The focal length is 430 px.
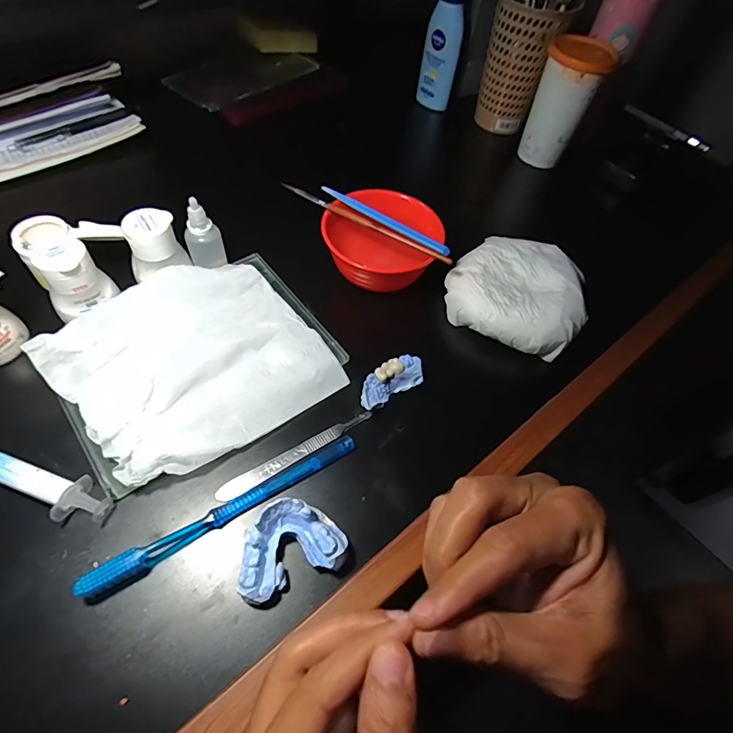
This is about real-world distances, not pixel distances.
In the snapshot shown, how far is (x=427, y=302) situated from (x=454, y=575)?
29.0cm

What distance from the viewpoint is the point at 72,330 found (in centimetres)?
32.8

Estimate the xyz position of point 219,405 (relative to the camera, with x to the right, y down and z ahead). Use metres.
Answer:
(-0.110, 0.029, 0.324)

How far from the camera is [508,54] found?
52.5cm

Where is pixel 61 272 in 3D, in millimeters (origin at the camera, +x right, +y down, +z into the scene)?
(-227, -69, 323)

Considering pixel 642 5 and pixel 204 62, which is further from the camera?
pixel 204 62

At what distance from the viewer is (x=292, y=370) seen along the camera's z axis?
348 mm

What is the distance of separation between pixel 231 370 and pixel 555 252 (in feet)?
1.028

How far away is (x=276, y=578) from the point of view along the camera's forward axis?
0.267 meters

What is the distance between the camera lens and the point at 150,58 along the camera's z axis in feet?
1.853

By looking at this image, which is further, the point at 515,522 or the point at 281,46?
the point at 281,46

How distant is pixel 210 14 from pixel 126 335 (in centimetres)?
53.5

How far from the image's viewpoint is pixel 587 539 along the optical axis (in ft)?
0.610

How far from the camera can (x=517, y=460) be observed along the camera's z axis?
0.330 metres

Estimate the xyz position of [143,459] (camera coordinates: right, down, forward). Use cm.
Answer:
(-15.2, 6.3, 29.6)

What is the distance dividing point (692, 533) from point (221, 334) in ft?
4.034

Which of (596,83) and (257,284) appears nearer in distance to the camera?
(257,284)

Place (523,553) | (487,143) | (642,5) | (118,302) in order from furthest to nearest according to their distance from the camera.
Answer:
(487,143)
(642,5)
(118,302)
(523,553)

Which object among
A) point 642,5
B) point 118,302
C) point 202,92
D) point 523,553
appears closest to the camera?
point 523,553

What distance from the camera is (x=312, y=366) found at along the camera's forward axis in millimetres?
350

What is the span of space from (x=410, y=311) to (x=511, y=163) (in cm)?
33.2

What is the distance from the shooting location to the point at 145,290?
0.360 m

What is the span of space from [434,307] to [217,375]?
20.9cm
